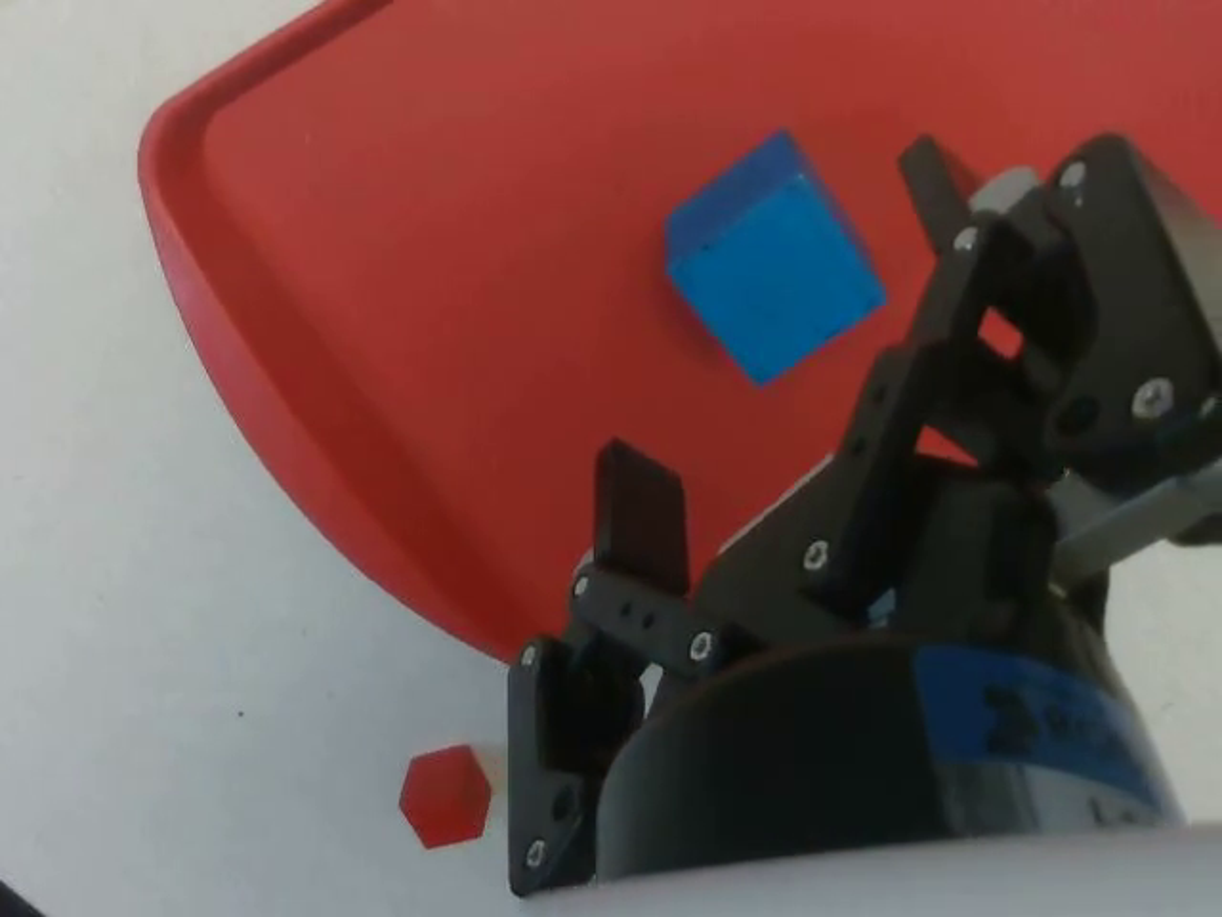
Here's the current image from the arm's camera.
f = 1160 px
1. What's the camera's distance to the large blue block at pixel [772, 256]?
Options: 13.7in | 26.0in
13.7in
2. Is the breadth of the small red block at pixel [442, 795] smaller than 0.8in?
Options: Yes | No
No
3. How wide does the large blue block at pixel [772, 256] measure?
Options: 2.1in | 0.5in | 1.0in | 4.2in
2.1in
4. Need the closer of the small red block at pixel [442, 795] and the red tray at pixel [442, 289] to the camera.
Options: the red tray | the small red block
the red tray
